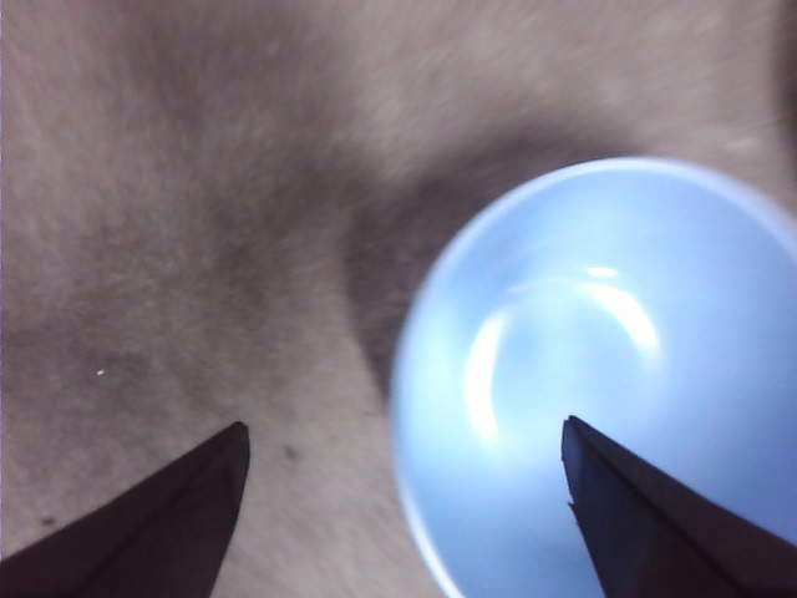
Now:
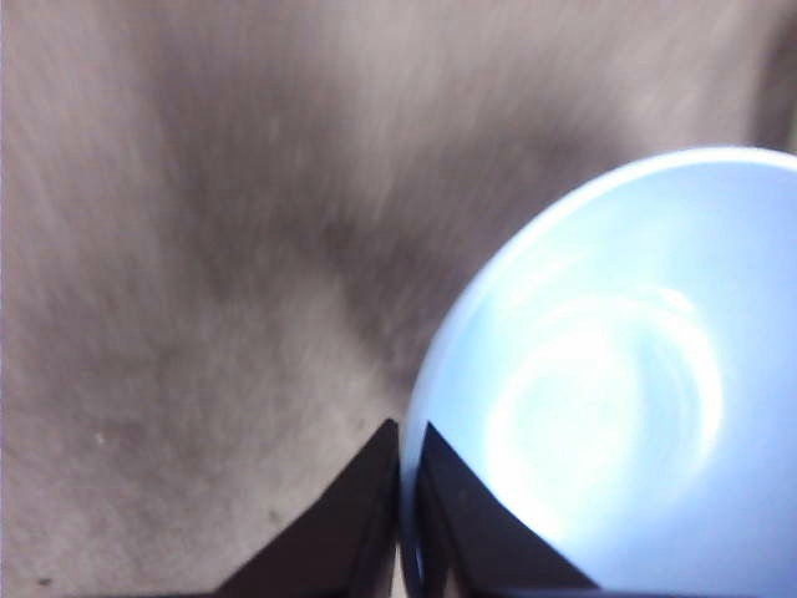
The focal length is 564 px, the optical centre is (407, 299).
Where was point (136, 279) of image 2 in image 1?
[132, 205]
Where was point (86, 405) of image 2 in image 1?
[85, 338]
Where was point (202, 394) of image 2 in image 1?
[207, 325]
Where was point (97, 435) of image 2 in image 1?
[98, 370]
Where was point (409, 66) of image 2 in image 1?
out of view
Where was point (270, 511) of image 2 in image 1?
[283, 445]
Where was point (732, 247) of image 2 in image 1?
out of view
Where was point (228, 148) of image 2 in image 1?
[225, 66]
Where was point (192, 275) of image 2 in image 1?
[191, 201]
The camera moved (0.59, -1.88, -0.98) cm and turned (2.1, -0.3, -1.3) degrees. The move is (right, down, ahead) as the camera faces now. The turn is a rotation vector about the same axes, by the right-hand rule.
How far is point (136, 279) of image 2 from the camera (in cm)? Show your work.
In image 1: (132, 205)
Lens distortion: small
With the camera's turn undone = (132, 205) rotated by (-2.1, 0.3, 1.3) degrees = (139, 220)
Shift in y = 220 - 279 = -59 px
Pixels from centre = 220 - 299 = -79 px
Depth = (focal length · move down - pixels from centre · move ahead) / shift = (564 · (-1.88) - (-79) · (-0.98)) / (-59) = (-1060.32 - 77.42) / (-59) = -1137.74 / (-59) = 19.3 cm
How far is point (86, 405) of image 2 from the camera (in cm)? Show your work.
In image 1: (85, 338)
Lens distortion: small
With the camera's turn undone = (85, 338) rotated by (-2.1, 0.3, 1.3) degrees = (87, 351)
Shift in y = 351 - 405 = -54 px
Pixels from centre = 351 - 299 = 52 px
Depth = (focal length · move down - pixels from centre · move ahead) / shift = (564 · (-1.88) - 52 · (-0.98)) / (-54) = (-1060.32 - (-50.96)) / (-54) = -1009.36 / (-54) = 18.7 cm
